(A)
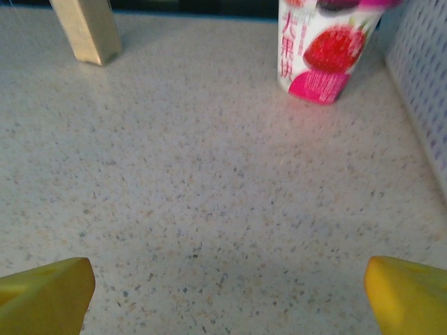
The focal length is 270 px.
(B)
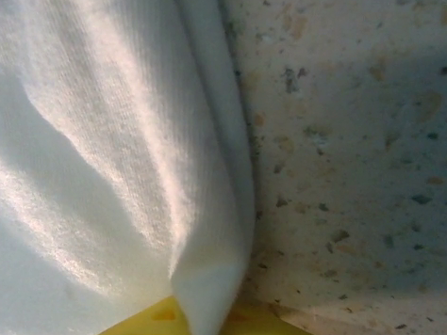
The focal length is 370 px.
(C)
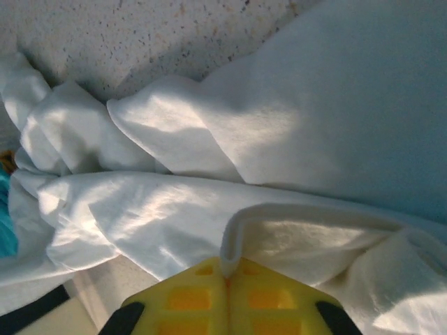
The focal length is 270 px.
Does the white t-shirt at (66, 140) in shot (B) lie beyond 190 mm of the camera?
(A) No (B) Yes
(A) No
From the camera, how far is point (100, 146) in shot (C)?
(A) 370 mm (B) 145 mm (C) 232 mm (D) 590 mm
(C) 232 mm
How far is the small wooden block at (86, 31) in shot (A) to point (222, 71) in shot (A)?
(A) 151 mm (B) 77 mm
(A) 151 mm
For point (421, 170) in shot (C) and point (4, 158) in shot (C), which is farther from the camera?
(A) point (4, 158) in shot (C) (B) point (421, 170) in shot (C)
(A) point (4, 158) in shot (C)
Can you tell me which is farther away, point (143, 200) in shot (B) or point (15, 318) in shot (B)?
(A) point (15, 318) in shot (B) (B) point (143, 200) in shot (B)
(A) point (15, 318) in shot (B)
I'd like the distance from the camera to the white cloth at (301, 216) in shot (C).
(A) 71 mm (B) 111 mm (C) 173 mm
(B) 111 mm
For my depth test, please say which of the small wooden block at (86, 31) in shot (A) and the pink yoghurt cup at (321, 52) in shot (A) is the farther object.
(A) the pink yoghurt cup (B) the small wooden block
(B) the small wooden block
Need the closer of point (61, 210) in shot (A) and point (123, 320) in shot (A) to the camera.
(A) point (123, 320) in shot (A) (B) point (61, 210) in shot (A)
(A) point (123, 320) in shot (A)
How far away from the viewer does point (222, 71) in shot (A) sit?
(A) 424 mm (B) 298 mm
(B) 298 mm
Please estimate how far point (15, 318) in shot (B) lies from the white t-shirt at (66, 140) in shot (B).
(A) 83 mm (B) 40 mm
(A) 83 mm
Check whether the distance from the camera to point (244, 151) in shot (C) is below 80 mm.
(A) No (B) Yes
(A) No
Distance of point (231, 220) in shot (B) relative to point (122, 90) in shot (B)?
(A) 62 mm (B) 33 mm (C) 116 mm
(B) 33 mm
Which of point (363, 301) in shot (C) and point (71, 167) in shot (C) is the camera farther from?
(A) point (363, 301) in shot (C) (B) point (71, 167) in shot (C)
(B) point (71, 167) in shot (C)
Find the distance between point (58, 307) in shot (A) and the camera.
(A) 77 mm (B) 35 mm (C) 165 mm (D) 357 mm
(A) 77 mm
